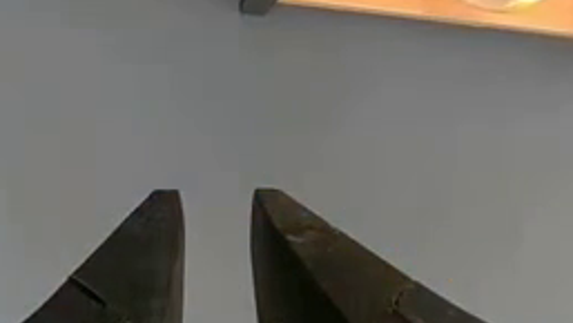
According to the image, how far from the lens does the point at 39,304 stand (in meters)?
0.296

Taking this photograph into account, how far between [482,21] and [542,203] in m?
0.099

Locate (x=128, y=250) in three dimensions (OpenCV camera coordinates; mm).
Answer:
(-18, 10, 81)

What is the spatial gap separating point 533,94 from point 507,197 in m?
0.046

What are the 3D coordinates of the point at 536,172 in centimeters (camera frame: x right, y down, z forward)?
(10.6, 0.4, 33.6)

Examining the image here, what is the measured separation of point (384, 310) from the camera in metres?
0.073

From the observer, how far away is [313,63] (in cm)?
31.0

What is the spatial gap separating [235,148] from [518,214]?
0.417 feet

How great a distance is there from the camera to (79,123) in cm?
29.2

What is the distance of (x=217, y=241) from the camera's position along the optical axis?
309 mm

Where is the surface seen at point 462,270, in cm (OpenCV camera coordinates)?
(7.4, 4.6, 33.4)

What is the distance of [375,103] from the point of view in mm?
318

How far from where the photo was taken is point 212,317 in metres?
0.312

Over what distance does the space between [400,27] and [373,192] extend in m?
0.071

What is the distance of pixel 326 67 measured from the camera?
312 millimetres

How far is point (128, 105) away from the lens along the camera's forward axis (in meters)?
0.296

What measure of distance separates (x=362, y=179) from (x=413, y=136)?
0.094 feet
